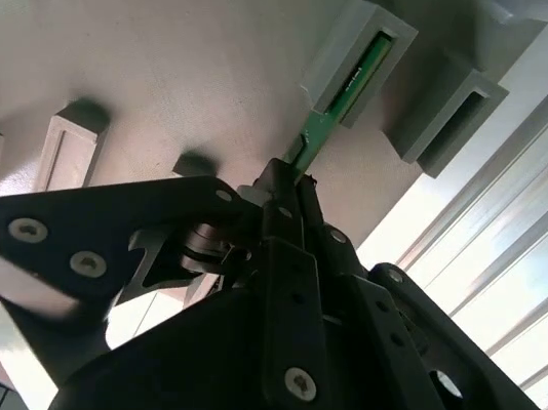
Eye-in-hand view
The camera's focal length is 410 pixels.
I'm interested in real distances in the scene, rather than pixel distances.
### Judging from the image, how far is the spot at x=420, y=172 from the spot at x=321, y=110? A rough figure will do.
About 0.06 meters, straight-line.

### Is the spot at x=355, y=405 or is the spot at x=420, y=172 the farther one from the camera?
The spot at x=420, y=172 sits farther back.

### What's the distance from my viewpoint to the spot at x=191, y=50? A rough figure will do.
Maybe 0.14 meters.

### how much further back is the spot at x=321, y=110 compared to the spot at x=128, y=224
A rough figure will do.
The spot at x=321, y=110 is 0.05 meters farther back.

